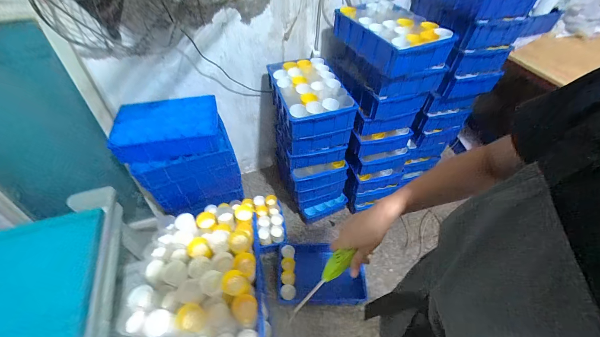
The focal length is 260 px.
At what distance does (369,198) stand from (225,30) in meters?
1.059

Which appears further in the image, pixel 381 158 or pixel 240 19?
pixel 381 158

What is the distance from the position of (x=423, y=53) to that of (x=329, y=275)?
0.866 metres

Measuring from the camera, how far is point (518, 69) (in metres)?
1.565

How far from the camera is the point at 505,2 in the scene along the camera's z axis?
112.2 cm

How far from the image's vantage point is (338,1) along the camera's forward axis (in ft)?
3.850

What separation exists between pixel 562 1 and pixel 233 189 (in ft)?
7.686

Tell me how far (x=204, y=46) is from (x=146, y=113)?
36.9 cm

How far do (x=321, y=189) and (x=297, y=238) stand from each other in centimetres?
30.0

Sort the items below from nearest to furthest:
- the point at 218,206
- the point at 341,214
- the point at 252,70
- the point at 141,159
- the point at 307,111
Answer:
the point at 307,111 → the point at 141,159 → the point at 252,70 → the point at 218,206 → the point at 341,214

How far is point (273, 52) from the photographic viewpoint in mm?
1135

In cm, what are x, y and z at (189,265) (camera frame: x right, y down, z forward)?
(-31.4, 27.6, 73.5)

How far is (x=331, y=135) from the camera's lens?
1.069 meters

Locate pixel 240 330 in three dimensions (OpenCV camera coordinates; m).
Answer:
(-0.173, 0.471, 0.754)

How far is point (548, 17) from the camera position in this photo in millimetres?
1617

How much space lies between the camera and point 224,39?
1.064 m

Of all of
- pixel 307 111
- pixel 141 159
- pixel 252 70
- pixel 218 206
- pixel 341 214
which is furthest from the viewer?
pixel 341 214

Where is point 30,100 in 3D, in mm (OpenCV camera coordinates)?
(-1049, -265, 1009)

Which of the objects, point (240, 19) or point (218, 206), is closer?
point (240, 19)

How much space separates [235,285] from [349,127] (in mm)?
724

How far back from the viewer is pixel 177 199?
3.987 ft

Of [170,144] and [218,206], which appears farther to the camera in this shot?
[218,206]

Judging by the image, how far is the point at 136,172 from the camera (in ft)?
3.474
